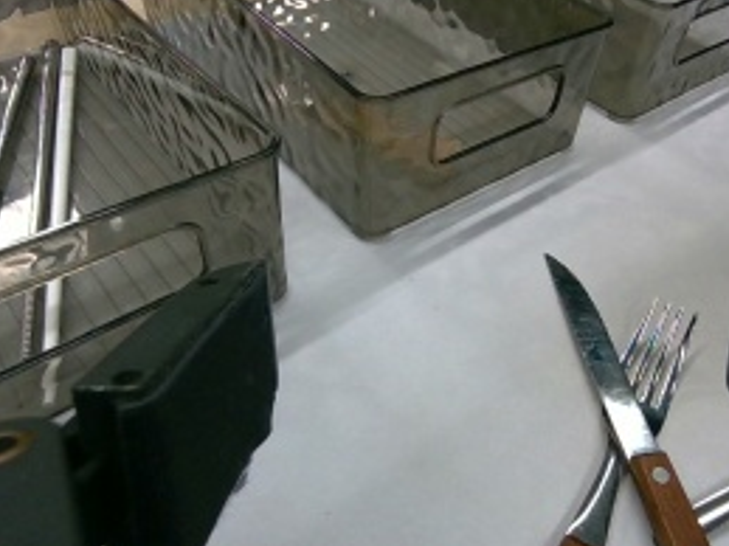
Q: Which object, pixel 387,153 or pixel 339,15, has more distance to the camera?
A: pixel 339,15
Q: Quick check: how far is pixel 713,237 from pixel 339,15, in centimeters? Number only.
A: 30.0
Q: From the camera, how far is pixel 713,237, in centimeters? Number only.
A: 29.0
Q: Check whether pixel 699,457 lies at a greater depth than pixel 88,122. True or false?
A: false
